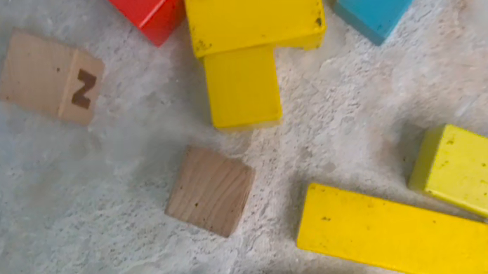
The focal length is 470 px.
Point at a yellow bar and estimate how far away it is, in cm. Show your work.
Pixel: (357, 228)
Edge pixels: (390, 270), (405, 205)
Span in pixels = √((405 - 390)² + (270 - 205)²) = 67 px
Actual span ≈ 2.8 cm
Distance from the camera = focal length × actual span / span in pixels = 470 × 2.8 / 67 = 19.6 cm
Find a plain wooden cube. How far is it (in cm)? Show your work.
Pixel: (213, 188)
Edge pixels: (198, 227), (224, 156)
Span in pixels = √((224 - 198)² + (227 - 156)²) = 76 px
Actual span ≈ 3.0 cm
Distance from the camera = focal length × actual span / span in pixels = 470 × 3.0 / 76 = 18.6 cm
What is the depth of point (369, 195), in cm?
21.4
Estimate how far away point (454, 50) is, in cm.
22.8
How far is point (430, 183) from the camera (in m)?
0.199
